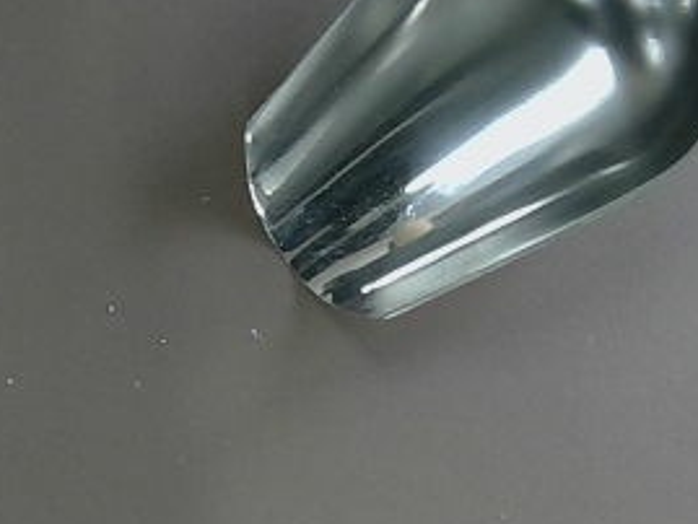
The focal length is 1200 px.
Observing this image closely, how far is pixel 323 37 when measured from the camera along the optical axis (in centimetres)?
34.2

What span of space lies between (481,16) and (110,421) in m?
0.16

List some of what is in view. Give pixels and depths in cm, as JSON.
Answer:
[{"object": "metal scoop", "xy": [512, 79], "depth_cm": 34.0}]

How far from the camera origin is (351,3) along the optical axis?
34.0cm

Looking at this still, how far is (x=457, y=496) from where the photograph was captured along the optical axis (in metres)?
0.35

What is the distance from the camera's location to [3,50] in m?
0.37

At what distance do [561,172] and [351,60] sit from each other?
2.63 inches

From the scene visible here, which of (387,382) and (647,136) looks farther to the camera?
(387,382)

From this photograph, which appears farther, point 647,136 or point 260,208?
point 260,208

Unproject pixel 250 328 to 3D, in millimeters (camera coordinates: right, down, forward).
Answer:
(-30, 20, 360)

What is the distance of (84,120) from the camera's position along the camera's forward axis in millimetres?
369

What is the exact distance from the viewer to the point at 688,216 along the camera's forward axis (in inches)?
14.18

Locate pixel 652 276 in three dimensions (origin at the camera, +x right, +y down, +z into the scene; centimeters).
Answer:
(9.1, 0.4, 35.8)

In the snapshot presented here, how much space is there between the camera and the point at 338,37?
34.1cm

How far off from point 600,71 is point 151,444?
16.9 centimetres

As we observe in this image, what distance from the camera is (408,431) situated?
355 mm

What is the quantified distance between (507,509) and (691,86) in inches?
5.17
